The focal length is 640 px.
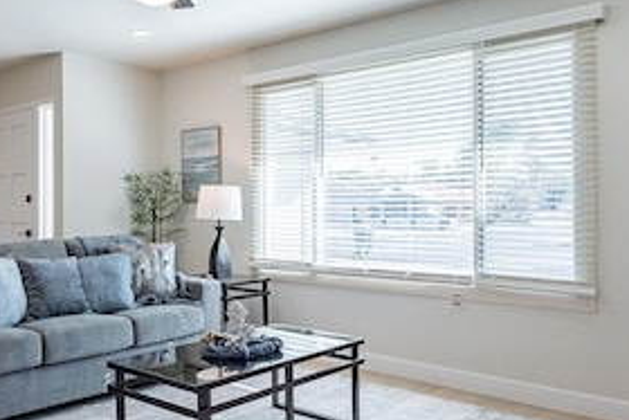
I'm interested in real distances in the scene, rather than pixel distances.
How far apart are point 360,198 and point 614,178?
1.67 meters

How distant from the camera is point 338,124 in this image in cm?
490

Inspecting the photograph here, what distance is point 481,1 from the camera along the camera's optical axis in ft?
13.7

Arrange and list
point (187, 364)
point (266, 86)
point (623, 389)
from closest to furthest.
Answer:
point (187, 364) < point (623, 389) < point (266, 86)

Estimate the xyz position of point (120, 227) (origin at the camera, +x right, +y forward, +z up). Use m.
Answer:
(-1.82, 5.72, -0.17)

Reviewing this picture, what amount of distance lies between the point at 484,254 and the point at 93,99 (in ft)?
11.5

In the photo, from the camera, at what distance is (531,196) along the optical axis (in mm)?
4028

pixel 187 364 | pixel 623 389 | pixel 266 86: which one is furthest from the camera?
pixel 266 86

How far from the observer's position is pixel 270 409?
12.1ft

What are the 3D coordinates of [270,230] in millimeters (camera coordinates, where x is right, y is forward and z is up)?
(-395, 5336, -169)

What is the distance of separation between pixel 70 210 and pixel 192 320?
67.0 inches

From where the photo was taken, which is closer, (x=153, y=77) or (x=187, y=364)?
(x=187, y=364)

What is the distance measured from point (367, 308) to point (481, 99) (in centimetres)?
166

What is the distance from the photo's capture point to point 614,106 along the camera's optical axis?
3.75 metres

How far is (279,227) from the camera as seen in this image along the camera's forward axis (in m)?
5.28

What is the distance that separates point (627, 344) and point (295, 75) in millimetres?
2904

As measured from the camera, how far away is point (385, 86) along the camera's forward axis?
466 centimetres

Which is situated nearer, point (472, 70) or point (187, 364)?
point (187, 364)

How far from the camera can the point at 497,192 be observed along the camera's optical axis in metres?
4.15

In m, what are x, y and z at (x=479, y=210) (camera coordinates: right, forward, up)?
(1.01, 4.21, 0.00)

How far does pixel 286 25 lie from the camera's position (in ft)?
15.6

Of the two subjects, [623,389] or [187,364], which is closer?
[187,364]

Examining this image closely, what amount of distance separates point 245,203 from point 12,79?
2630mm
